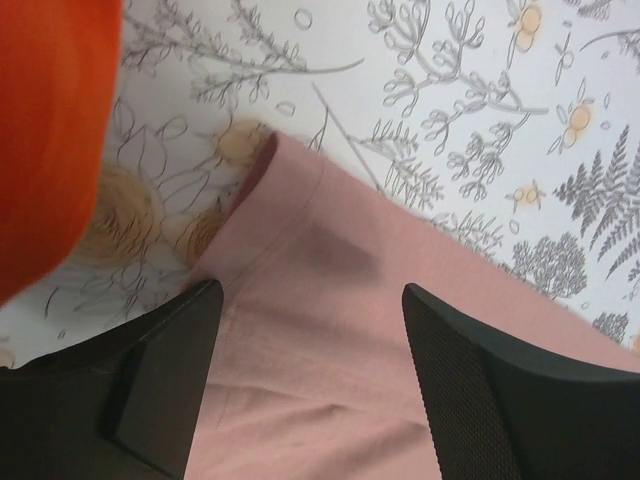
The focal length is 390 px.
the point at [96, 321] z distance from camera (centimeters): 14.5
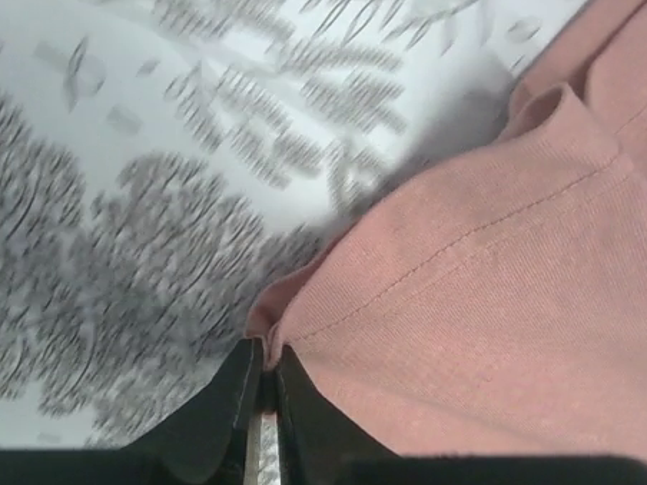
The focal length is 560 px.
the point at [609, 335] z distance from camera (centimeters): 16.7
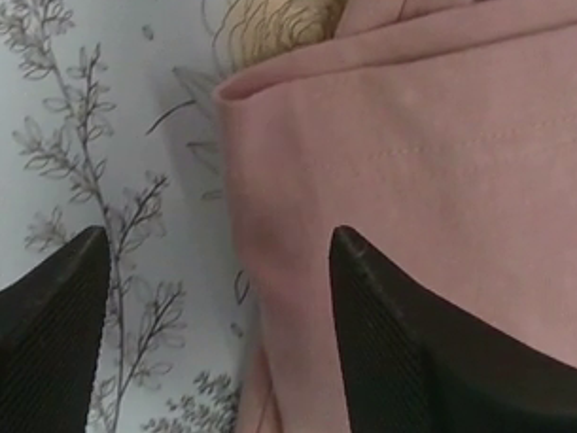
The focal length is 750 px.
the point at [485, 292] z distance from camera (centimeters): 17.1
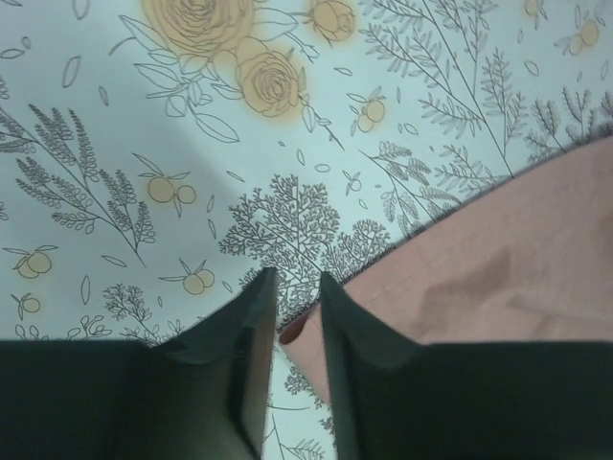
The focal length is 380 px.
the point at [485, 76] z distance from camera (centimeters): 19.0
